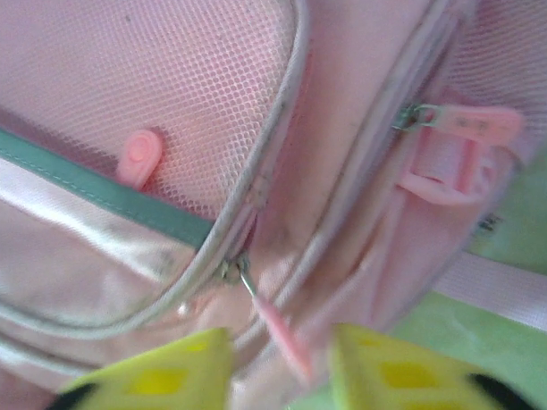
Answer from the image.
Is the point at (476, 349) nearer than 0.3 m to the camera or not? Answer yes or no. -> Yes
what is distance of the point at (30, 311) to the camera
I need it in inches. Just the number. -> 5
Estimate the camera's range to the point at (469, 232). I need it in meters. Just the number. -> 0.13
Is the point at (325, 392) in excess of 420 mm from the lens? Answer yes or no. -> No
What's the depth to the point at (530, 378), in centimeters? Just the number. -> 17
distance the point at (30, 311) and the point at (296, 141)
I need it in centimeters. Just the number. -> 11
